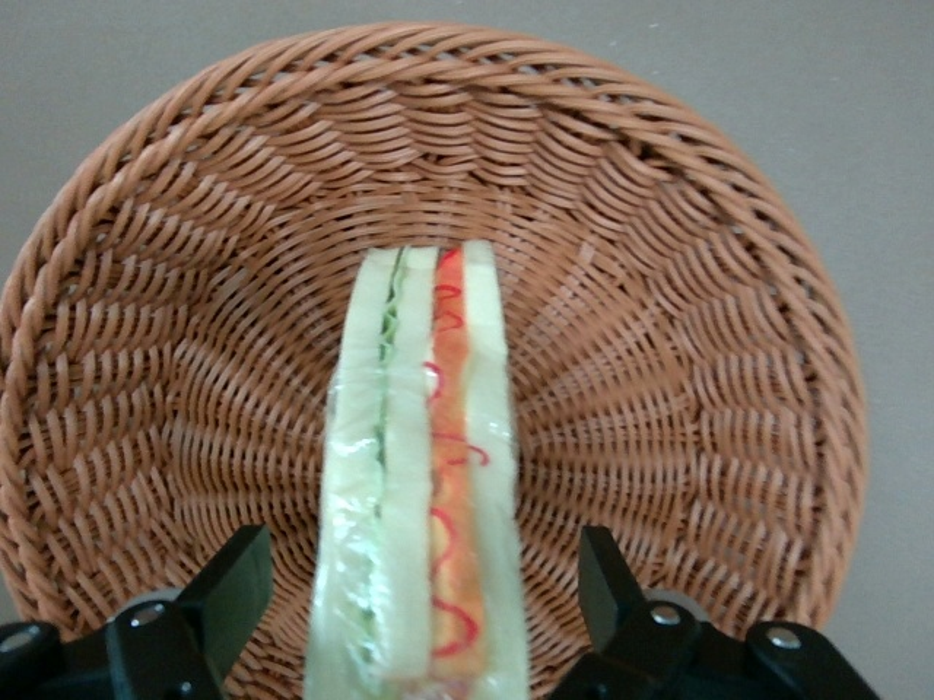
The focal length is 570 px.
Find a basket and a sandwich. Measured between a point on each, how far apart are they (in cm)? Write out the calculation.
Basket: at (701, 323), depth ≈ 20.9 cm
Sandwich: at (423, 481), depth ≈ 14.3 cm
Offset across the image ≈ 10.7 cm
Depth offset = 20.9 - 14.3 = 6.6 cm
Total distance = sqrt(offset across the image^2 + depth offset^2) = sqrt(10.7^2 + 6.6^2) = 12.6 cm
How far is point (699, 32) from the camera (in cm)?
21.3
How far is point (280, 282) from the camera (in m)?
0.22
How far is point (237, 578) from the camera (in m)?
0.13
